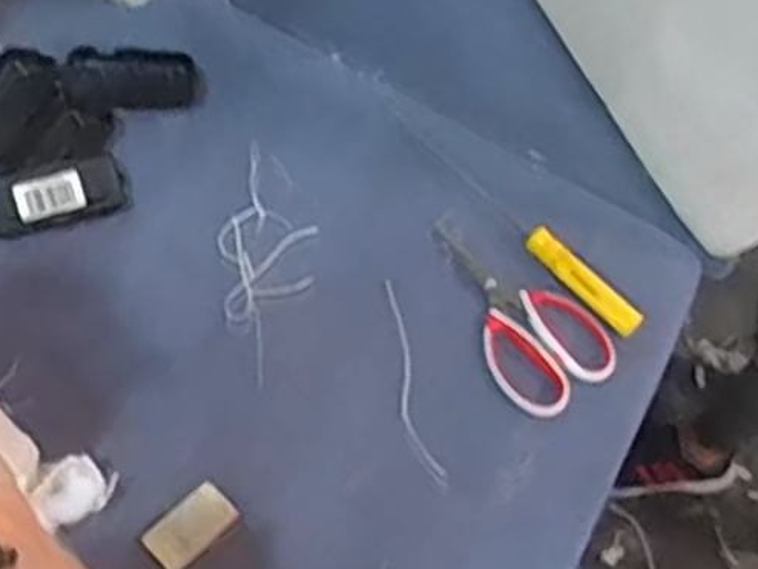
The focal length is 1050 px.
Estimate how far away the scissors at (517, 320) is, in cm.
87.0
